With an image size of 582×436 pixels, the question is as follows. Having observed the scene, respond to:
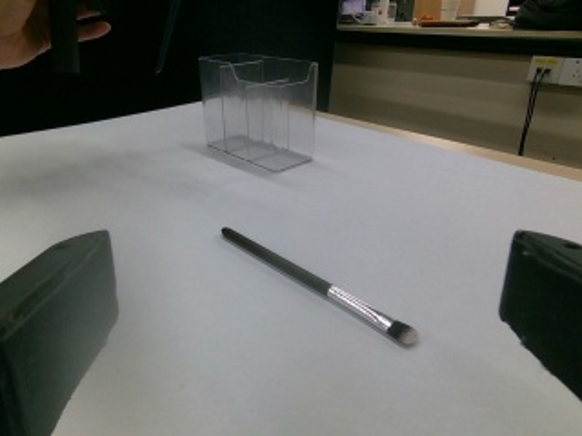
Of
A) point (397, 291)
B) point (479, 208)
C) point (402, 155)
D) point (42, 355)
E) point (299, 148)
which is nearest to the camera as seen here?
point (42, 355)

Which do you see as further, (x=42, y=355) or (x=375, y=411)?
(x=375, y=411)

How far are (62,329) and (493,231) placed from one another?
297 millimetres

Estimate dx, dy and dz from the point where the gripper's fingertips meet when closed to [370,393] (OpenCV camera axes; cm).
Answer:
(3.1, 7.0, 6.1)

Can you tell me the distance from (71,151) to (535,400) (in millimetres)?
485

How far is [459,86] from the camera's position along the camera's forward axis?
1.462 metres

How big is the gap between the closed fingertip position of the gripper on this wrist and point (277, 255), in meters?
0.146

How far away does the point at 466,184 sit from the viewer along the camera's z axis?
374 mm

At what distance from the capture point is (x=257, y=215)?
319 mm

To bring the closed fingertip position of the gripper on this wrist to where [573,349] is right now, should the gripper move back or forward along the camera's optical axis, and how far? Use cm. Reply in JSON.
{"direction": "back", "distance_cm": 4.1}

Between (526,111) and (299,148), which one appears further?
(526,111)

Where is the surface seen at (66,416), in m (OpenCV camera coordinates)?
(-0.094, 0.083, 0.159)

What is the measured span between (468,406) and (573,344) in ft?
0.378

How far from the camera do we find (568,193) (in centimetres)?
35.6

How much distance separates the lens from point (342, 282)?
0.244 metres

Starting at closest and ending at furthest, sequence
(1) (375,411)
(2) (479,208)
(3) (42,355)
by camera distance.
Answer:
(3) (42,355), (1) (375,411), (2) (479,208)

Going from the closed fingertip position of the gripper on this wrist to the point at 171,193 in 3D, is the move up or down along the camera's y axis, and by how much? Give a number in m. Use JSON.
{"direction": "up", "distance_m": 0.029}

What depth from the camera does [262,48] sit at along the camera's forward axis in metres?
1.037

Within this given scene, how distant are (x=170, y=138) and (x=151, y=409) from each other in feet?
1.271

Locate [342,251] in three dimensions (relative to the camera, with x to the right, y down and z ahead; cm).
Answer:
(3.5, 2.3, 27.3)

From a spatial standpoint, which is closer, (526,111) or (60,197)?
(60,197)

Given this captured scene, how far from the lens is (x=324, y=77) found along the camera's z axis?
4.429 ft

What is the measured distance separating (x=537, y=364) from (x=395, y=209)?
6.33 inches

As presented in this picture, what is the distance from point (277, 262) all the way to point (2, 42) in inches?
12.09

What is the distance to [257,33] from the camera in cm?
100.6

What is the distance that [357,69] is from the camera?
1661 mm

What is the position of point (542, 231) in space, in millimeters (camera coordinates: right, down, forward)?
(183, 10, 296)
